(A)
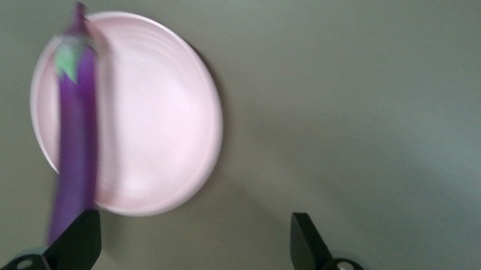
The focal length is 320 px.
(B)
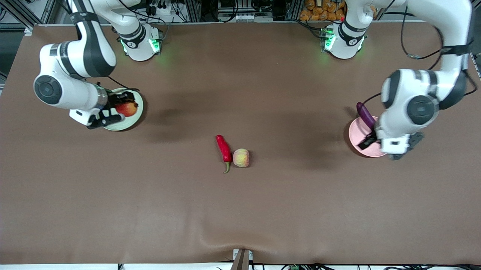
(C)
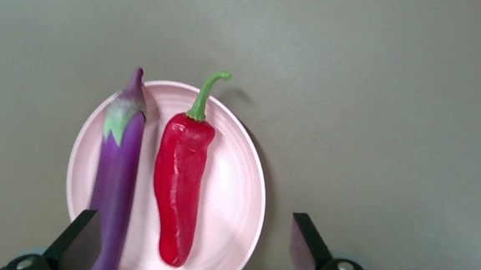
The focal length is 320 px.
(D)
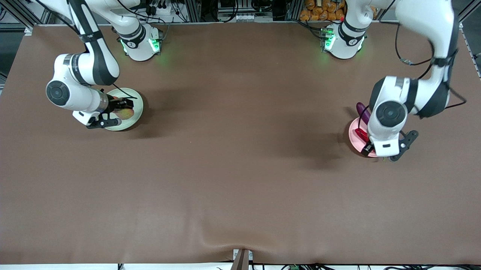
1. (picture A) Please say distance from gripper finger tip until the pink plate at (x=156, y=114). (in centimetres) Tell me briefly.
Distance is 17.6cm.
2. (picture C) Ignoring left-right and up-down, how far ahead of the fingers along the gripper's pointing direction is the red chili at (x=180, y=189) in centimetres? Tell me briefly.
Roughly 10.5cm.
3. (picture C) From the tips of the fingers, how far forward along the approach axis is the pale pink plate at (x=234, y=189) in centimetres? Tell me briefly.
About 12.2cm along the axis.
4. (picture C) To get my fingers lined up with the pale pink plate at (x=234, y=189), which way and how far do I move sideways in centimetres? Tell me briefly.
Looks like 2.7cm to the right.
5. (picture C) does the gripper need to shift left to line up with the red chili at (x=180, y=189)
Yes.
